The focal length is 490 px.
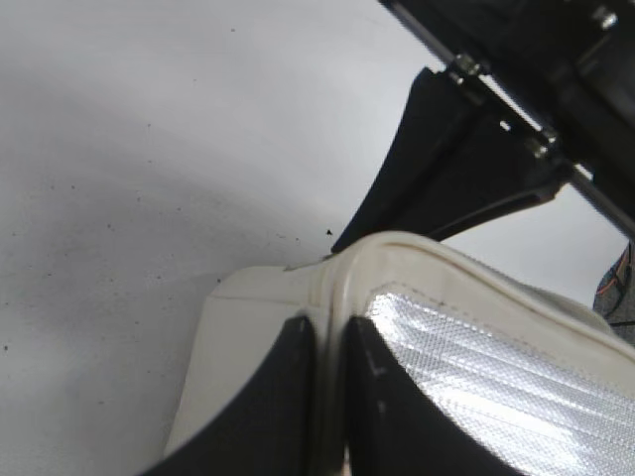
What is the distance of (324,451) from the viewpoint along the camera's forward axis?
10.0 centimetres

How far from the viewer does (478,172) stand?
139 millimetres

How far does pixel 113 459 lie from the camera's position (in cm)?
22.6

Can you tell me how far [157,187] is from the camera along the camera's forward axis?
10.10 inches

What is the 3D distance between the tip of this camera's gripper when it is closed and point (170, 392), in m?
0.149

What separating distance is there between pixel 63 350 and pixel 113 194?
78 mm

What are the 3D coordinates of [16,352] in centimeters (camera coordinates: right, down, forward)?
(-13.6, 5.9, 22.2)

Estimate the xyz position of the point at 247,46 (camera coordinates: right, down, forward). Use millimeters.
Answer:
(-41, -104, 289)

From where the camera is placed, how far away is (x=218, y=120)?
0.275 metres

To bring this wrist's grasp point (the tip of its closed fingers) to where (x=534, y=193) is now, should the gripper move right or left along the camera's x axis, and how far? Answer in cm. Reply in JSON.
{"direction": "right", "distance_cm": 5.6}

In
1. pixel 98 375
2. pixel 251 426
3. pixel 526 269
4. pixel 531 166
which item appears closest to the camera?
pixel 251 426

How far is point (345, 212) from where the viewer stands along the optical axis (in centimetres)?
29.0

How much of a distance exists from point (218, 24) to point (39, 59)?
0.097 m

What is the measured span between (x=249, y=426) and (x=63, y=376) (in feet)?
0.627

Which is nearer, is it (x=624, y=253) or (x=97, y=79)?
(x=97, y=79)

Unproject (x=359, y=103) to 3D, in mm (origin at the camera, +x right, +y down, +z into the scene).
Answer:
(27, -75, 308)

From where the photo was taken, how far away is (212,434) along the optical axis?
71 mm

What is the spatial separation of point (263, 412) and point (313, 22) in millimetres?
278

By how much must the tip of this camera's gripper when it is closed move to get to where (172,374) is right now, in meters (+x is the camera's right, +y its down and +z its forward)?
(-0.074, 0.040, 0.122)

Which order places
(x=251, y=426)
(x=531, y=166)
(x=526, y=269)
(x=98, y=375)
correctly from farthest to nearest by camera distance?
(x=526, y=269)
(x=98, y=375)
(x=531, y=166)
(x=251, y=426)

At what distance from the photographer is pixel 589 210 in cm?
35.5

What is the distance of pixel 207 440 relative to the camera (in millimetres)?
69

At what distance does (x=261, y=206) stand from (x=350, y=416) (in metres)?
0.184

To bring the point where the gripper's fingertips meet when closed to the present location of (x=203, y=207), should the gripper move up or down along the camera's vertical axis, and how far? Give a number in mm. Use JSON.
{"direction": "up", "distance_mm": 43}

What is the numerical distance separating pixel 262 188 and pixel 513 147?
0.165 metres

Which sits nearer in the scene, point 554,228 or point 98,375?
point 98,375

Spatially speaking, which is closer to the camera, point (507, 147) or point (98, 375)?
point (507, 147)
